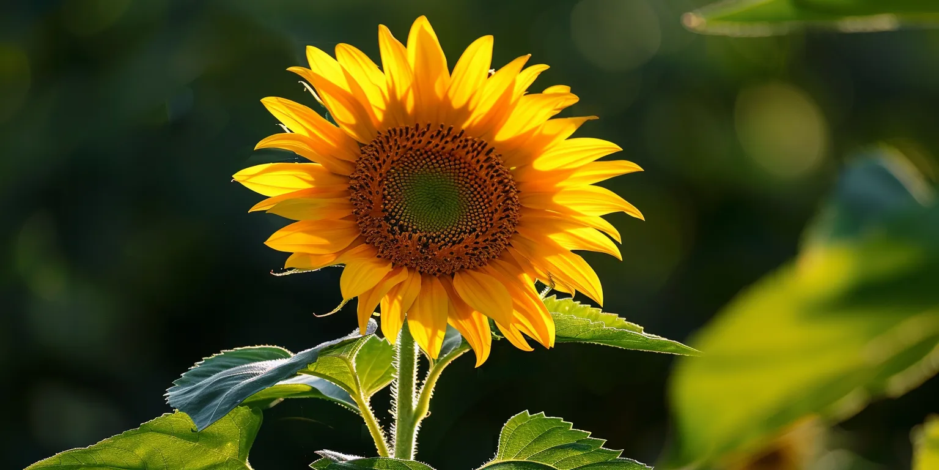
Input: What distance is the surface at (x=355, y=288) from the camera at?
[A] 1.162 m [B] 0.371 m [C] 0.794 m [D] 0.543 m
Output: D
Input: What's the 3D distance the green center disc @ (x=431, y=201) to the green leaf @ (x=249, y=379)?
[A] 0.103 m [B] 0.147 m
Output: B
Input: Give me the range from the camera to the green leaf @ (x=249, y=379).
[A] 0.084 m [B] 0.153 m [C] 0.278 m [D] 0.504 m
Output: D
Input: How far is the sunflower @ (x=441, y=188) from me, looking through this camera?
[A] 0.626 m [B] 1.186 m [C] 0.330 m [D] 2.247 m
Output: A
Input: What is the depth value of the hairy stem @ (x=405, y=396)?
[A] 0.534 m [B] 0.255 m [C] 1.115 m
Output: A
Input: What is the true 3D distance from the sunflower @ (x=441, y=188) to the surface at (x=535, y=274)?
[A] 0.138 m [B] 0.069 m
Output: B
